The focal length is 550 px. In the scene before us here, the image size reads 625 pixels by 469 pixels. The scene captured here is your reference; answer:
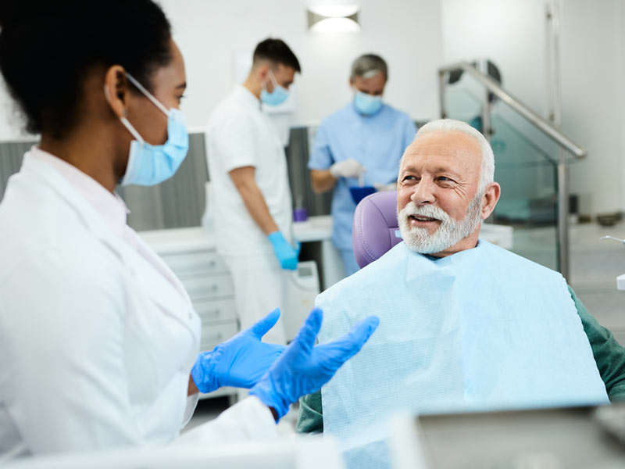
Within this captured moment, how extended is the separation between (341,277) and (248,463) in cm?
270

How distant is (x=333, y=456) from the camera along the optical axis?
0.44 metres

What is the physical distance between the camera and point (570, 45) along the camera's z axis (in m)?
4.60

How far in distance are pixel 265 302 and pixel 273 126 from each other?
0.87 metres

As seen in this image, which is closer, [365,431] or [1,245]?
[1,245]

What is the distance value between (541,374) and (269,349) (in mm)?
599

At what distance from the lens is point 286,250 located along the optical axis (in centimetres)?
255

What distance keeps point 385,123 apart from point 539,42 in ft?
7.76

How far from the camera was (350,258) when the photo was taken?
2982 mm

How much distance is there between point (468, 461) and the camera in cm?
41

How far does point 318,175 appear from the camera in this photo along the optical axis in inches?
121

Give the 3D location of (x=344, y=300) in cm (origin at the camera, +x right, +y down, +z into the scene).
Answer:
(8, 16, 137)

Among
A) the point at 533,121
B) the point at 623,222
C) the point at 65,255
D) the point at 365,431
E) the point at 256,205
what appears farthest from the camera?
the point at 623,222

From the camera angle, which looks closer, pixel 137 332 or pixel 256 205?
pixel 137 332

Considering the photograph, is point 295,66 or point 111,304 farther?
point 295,66

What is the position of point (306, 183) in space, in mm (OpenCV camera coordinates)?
(-36, -317, 3434)

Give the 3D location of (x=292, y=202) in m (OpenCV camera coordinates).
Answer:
(-0.12, -0.20, 3.44)

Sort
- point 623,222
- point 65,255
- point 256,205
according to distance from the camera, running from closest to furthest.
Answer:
point 65,255, point 256,205, point 623,222

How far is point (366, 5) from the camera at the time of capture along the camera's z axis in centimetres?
343

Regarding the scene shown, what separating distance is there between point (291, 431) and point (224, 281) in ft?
2.64

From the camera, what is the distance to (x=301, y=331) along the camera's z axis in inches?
33.7

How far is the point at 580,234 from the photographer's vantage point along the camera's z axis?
13.2 ft

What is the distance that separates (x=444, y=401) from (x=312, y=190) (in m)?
2.36
